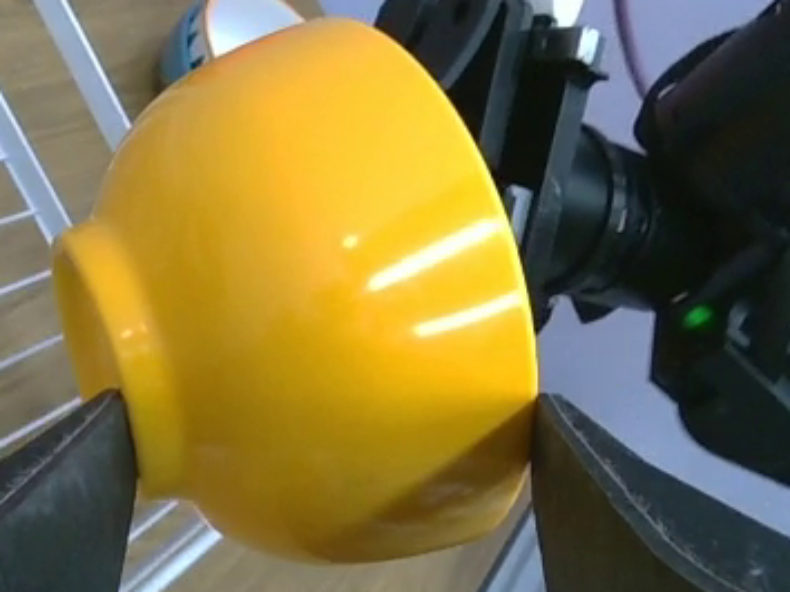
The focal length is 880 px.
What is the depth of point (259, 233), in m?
0.131
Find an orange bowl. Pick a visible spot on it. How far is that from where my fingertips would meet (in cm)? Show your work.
Where the fingertips would meet: at (334, 416), depth: about 14.9 cm
Orange bowl: at (311, 340), depth: about 13.0 cm
Forward = object depth - fingertip depth = 13.0 - 14.9 = -1.9 cm
Right of the fingertips: about -0.3 cm
Down from the fingertips: about -1.4 cm
Distance = sqrt(forward^2 + right^2 + down^2) = sqrt((-1.9)^2 + (-0.3)^2 + (-1.4)^2) = 2.4 cm
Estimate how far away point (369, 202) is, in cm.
13.2
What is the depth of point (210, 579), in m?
0.436
